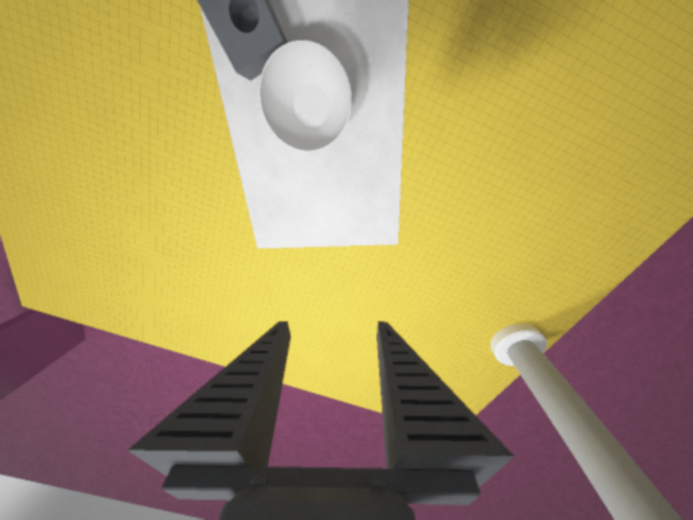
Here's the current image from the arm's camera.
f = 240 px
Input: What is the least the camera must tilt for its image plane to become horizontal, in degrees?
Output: 27 degrees
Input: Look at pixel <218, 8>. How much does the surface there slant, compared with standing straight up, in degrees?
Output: 90 degrees
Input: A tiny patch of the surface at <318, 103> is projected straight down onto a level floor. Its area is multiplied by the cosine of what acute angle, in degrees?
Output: 0 degrees
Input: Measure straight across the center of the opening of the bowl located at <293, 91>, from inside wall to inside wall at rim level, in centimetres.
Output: 10 centimetres
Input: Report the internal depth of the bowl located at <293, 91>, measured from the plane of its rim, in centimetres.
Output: 4 centimetres
